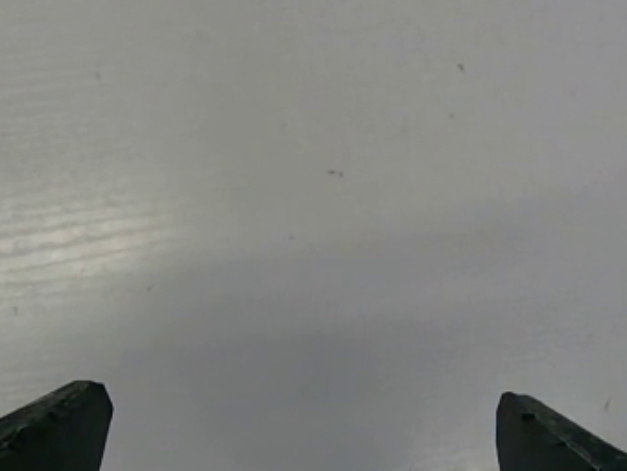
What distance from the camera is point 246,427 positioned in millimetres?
309

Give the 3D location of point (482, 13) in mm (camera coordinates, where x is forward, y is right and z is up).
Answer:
(343, 77, 100)

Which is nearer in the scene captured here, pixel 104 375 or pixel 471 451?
pixel 104 375

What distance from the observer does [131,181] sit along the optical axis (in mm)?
304

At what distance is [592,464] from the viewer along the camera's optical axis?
9.7 cm

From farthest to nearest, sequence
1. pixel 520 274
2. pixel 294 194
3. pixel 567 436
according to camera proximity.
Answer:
pixel 520 274 > pixel 294 194 > pixel 567 436

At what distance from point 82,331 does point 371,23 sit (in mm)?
182

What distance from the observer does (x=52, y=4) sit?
0.302 m

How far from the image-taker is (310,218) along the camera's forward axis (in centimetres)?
32.0

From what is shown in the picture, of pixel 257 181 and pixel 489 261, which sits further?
pixel 489 261

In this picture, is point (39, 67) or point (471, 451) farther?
point (471, 451)

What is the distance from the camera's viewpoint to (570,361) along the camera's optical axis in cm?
34.5

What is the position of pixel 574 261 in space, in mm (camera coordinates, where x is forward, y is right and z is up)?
(348, 126, -13)

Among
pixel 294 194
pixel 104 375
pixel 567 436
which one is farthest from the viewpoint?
pixel 294 194

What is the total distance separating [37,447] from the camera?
11.5cm

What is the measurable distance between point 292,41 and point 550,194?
5.48 inches

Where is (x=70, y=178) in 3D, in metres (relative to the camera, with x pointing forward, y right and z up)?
(0.299, -0.098, 0.022)

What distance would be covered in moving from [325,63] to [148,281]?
12.1 cm

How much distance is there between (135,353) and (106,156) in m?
0.082

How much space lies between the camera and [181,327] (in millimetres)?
305

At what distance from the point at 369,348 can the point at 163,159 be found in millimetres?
121

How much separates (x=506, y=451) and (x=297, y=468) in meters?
0.191

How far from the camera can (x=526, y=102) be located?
1.135 feet
